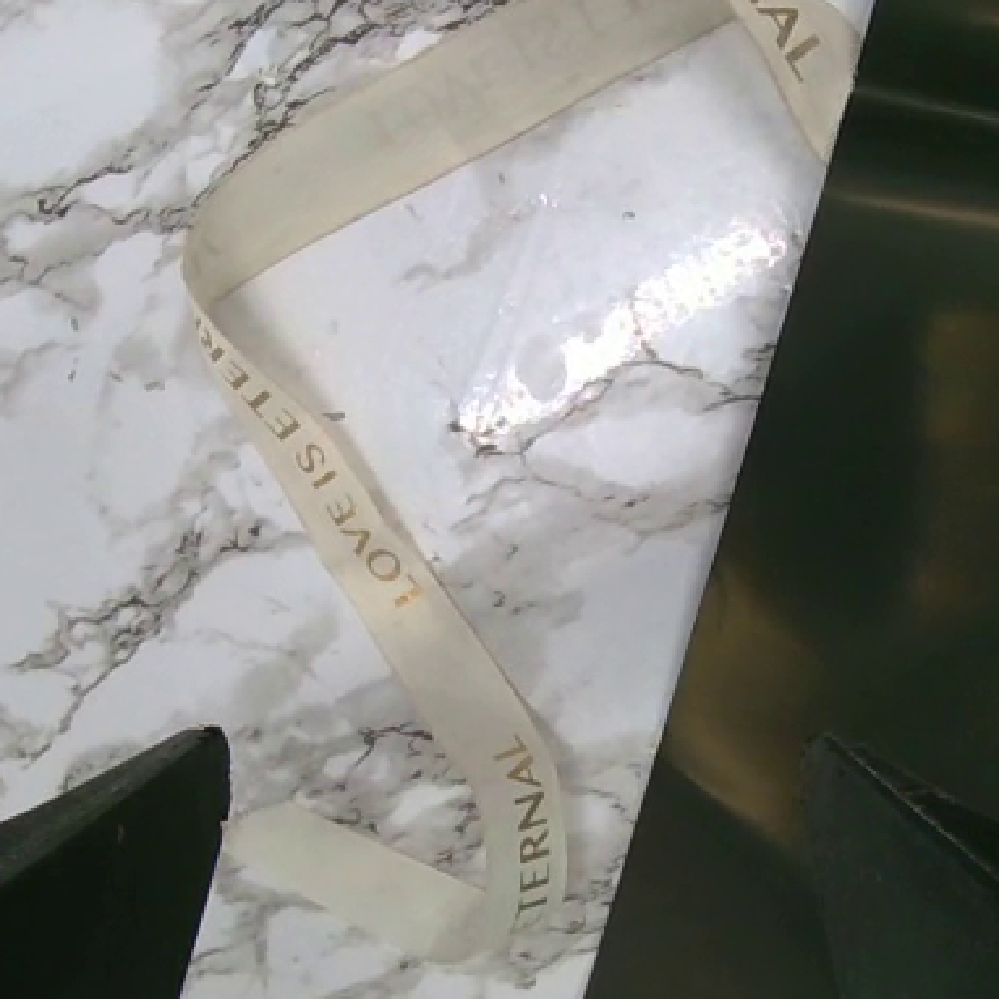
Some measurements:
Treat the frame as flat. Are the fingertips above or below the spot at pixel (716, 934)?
above
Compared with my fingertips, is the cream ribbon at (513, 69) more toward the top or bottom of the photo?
top
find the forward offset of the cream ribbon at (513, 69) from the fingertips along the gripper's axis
16.7 centimetres
